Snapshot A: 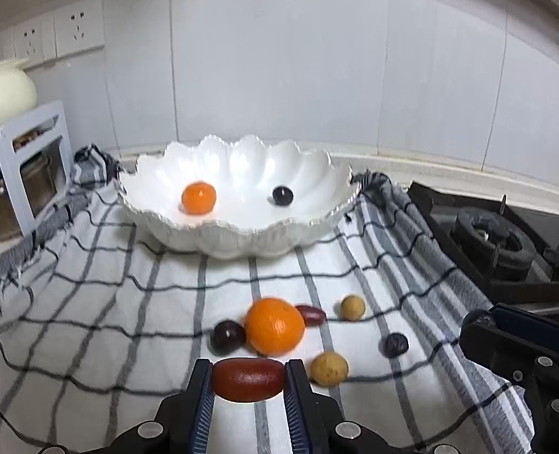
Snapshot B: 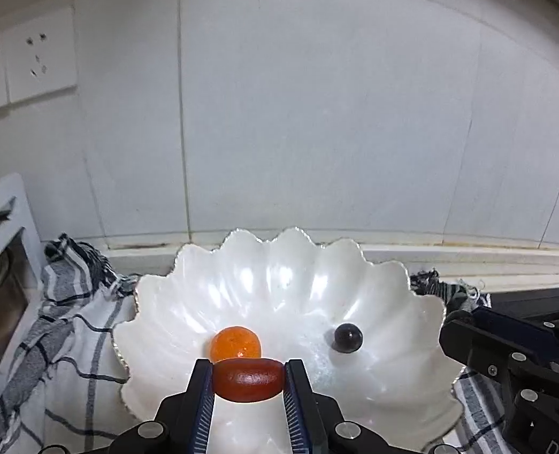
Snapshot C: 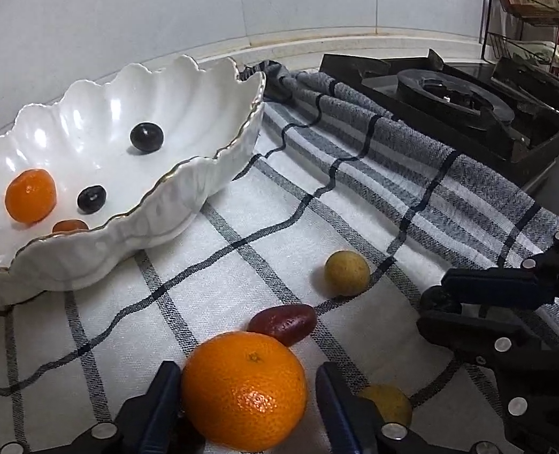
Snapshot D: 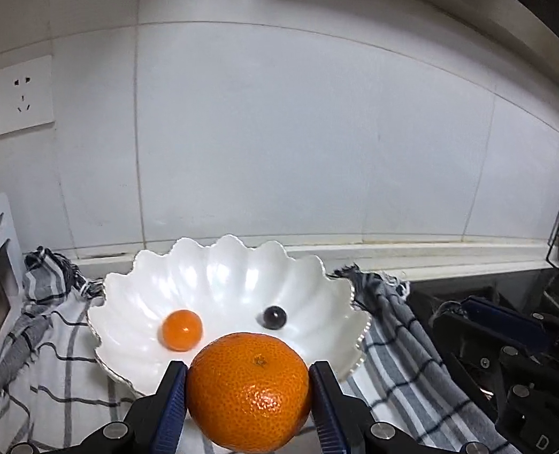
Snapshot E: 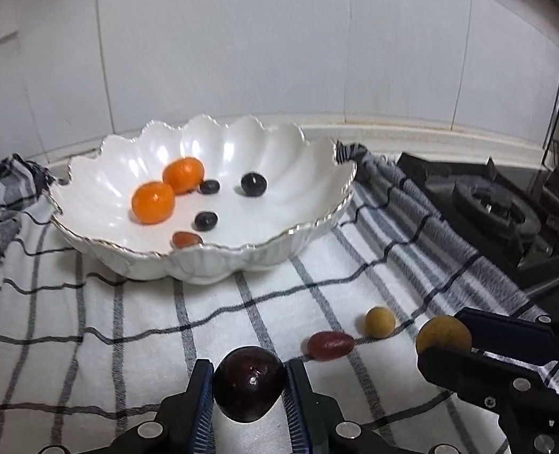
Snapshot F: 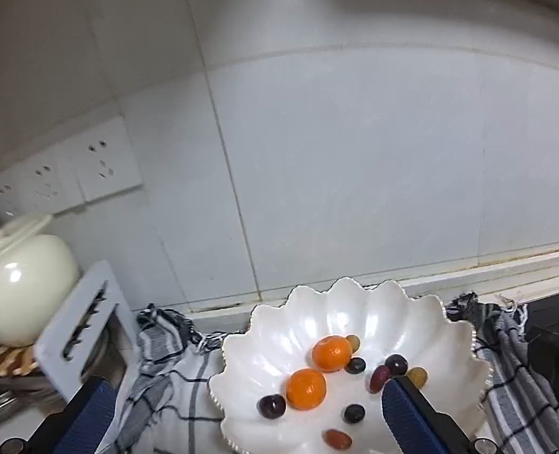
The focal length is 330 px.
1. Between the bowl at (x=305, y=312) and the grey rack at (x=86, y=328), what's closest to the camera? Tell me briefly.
The grey rack.
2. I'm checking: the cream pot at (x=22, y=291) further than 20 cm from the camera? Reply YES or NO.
YES
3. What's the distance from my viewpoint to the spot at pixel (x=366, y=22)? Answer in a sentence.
That's 31.6 cm.
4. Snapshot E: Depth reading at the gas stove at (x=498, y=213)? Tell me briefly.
Looks like 32.0 cm.
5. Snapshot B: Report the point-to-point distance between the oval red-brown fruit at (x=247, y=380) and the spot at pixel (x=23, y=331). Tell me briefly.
Best guess: 29.8 cm.
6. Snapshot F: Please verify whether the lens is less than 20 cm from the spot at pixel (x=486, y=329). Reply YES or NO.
NO
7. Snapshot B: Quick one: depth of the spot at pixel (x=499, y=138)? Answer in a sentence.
The camera is 36.1 cm from the spot at pixel (x=499, y=138).
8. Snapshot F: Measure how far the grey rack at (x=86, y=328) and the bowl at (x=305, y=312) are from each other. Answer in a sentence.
My estimate is 27.0 cm.
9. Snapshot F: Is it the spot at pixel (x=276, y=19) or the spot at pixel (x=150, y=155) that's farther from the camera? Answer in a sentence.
My answer is the spot at pixel (x=150, y=155).
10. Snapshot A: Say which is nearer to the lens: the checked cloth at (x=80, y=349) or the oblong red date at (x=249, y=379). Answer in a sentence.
The oblong red date is closer to the camera.
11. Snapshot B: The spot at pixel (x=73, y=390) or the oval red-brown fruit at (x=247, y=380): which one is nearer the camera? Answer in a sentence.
That's the oval red-brown fruit at (x=247, y=380).
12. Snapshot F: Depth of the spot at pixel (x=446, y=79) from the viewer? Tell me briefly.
Around 34.1 cm.
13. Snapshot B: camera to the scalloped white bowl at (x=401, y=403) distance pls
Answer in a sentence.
The scalloped white bowl at (x=401, y=403) sits about 23.5 cm away.
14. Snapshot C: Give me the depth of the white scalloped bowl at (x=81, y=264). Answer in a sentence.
It's roughly 12.2 cm from the lens.
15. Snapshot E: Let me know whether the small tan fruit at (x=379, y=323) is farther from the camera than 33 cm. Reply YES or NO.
NO
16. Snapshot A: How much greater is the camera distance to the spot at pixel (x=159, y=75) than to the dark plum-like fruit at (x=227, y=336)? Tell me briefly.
About 22.3 cm further away.
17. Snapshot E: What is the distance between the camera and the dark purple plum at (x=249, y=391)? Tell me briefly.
9.9 cm from the camera.
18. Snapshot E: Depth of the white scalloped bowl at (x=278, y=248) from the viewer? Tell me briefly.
21.8 cm, roughly.
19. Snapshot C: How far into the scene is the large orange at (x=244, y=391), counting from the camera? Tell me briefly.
9.2 cm from the camera.
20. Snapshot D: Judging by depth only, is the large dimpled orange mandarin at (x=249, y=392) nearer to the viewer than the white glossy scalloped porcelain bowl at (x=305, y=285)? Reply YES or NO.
YES
